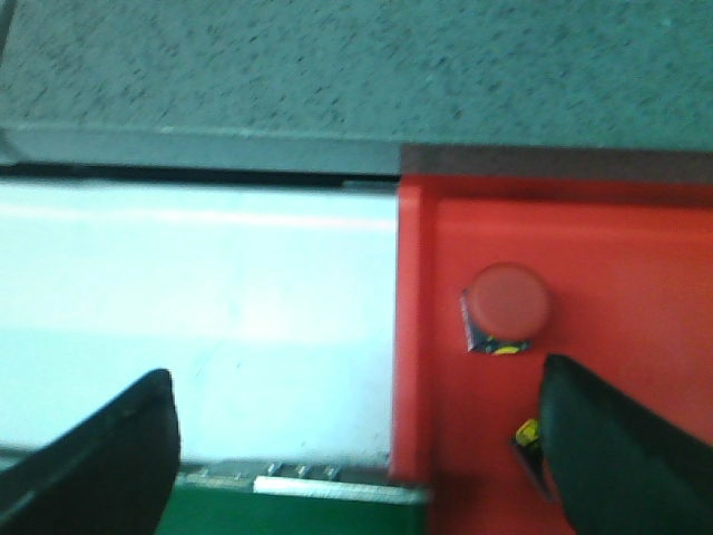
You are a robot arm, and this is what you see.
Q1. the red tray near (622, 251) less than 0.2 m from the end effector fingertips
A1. No.

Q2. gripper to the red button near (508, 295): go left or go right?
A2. Right.

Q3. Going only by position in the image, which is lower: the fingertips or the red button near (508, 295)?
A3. The fingertips.

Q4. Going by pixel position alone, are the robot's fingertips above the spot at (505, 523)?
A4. Yes.

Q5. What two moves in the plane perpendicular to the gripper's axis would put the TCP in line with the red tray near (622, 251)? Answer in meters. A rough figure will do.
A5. 0.15 m right, 0.04 m down.

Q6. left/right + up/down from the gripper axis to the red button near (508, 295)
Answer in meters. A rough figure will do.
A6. 0.07 m right, 0.04 m down.

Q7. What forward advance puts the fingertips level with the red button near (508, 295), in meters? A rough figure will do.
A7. 0.13 m.

